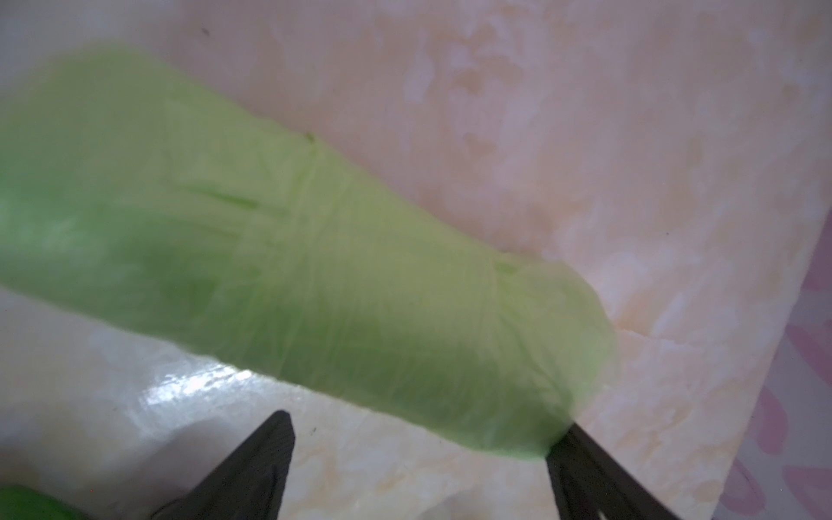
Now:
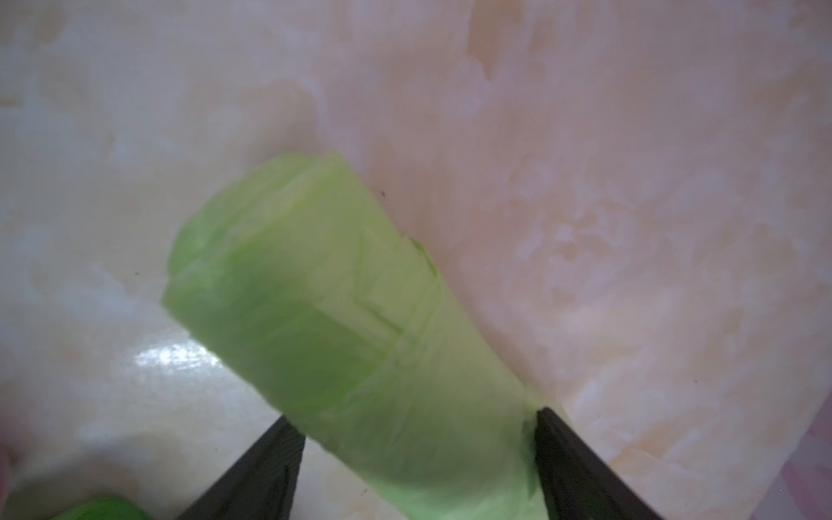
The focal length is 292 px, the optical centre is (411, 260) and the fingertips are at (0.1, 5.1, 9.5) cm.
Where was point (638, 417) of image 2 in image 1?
[611, 290]
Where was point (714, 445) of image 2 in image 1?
[705, 310]
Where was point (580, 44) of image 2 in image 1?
out of view
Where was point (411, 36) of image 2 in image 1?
out of view
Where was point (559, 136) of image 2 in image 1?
out of view
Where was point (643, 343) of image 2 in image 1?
[593, 195]
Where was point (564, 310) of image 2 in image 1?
[487, 163]
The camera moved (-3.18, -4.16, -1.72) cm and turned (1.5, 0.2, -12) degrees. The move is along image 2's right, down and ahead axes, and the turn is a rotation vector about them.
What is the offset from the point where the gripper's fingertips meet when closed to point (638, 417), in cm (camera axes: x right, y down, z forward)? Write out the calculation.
Match in image 1: (611, 290)
Lens distortion: small, but non-square pixels can throw off triangulation
Depth by eye ≈ 15.3 cm
Right of the camera ≈ 11.9 cm
Down from the camera ≈ 7.7 cm
From the fingertips = (right, down, depth) - fingertips = (11.9, 7.7, 15.3) - (0.1, 5.1, 9.5) = (11.8, 2.6, 5.8) cm
If I closed now, would that point be between the fingertips? no
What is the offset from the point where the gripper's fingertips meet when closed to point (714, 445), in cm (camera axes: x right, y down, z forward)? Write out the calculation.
Match in image 1: (705, 310)
Lens distortion: small, but non-square pixels can throw off triangulation
Depth by eye ≈ 17.4 cm
Right of the camera ≈ 18.1 cm
Down from the camera ≈ 10.3 cm
From the fingertips = (right, down, depth) - fingertips = (18.1, 10.3, 17.4) - (0.1, 5.1, 9.5) = (18.0, 5.2, 7.9) cm
If I closed now, would that point be between the fingertips? no
